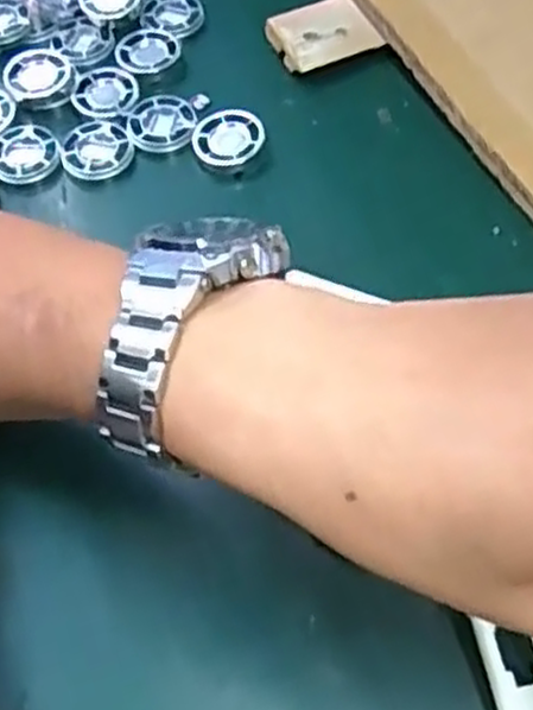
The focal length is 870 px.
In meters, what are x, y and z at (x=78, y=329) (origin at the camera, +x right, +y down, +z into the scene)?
(-0.054, -0.008, 0.249)

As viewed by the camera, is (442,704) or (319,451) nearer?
(319,451)

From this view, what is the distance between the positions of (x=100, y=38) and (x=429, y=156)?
0.210 m

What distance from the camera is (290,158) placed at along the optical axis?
473mm

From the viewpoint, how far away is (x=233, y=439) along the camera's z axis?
0.711 ft

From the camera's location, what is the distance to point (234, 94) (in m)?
0.487

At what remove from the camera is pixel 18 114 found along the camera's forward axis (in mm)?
480

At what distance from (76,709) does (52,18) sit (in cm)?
38.5

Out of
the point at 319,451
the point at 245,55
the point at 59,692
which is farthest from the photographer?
the point at 245,55

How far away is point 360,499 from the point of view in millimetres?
210

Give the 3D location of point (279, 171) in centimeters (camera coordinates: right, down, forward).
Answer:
(0.7, -10.1, 46.9)

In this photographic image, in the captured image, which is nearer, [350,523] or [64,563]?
[350,523]

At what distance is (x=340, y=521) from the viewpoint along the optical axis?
21.5 centimetres

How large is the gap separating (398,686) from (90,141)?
307mm

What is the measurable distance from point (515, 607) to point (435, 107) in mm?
338

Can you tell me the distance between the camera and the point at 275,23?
1.661ft

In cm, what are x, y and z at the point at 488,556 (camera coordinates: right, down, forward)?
(4.8, 4.3, 20.2)

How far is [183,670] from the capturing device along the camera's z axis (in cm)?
34.7

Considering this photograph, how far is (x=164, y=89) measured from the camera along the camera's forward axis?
0.491 m

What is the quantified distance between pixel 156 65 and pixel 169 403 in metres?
0.334

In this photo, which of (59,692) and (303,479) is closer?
(303,479)

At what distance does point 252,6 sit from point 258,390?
37.8cm

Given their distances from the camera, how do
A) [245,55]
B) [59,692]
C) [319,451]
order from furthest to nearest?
[245,55] > [59,692] > [319,451]
